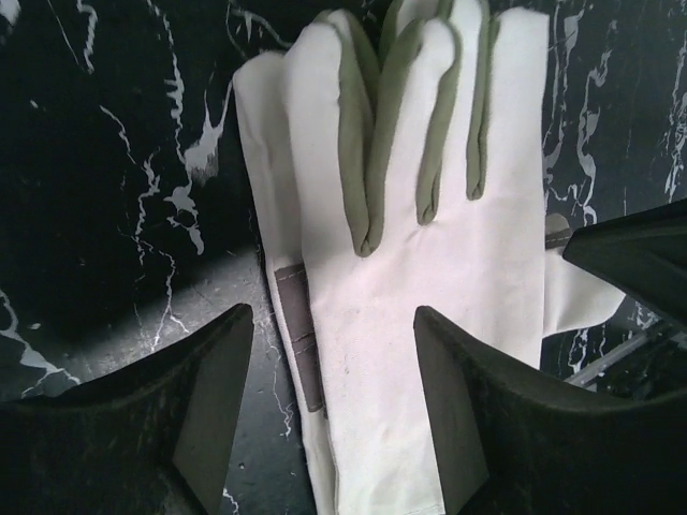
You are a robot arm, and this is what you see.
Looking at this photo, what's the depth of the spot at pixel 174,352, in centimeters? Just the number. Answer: 9.7
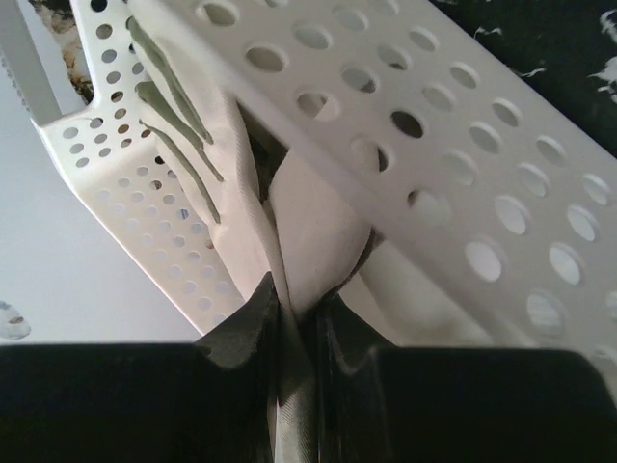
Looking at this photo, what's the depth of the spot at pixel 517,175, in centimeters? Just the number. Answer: 9.7
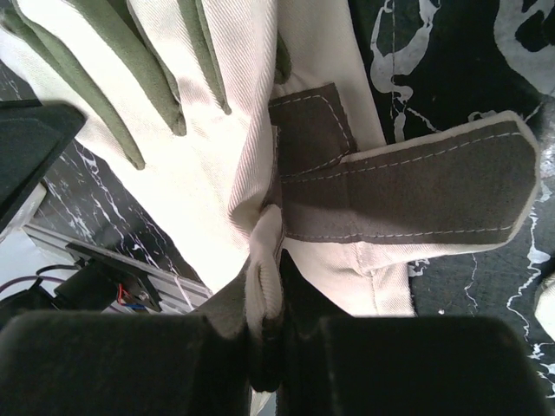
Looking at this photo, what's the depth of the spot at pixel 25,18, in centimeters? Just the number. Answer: 13.5
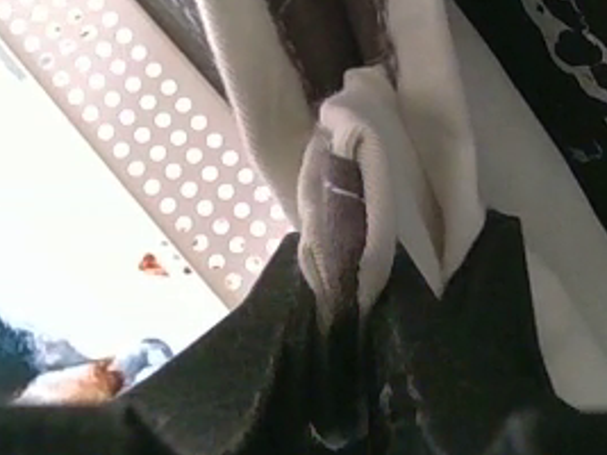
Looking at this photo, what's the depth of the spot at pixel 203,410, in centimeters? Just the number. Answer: 7.8
